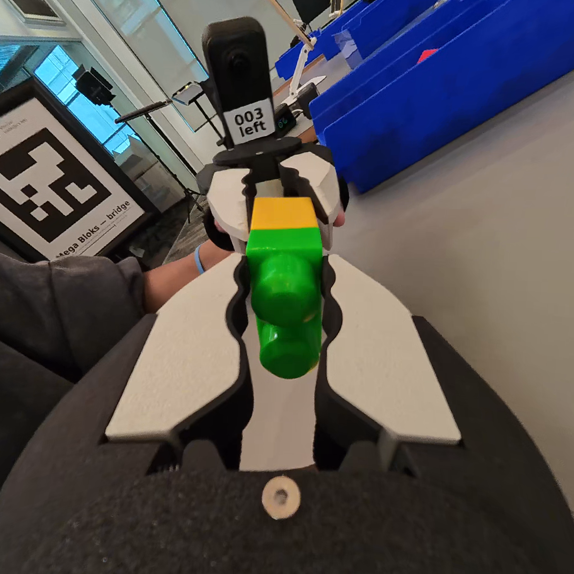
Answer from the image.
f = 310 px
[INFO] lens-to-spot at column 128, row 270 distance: 449mm.
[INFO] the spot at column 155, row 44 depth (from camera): 4185mm.
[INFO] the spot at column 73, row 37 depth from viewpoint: 3800mm.
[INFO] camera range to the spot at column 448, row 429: 64mm.
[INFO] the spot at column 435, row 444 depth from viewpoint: 62mm.
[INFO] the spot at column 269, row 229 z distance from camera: 136mm.
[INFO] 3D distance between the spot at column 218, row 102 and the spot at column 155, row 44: 5360mm.
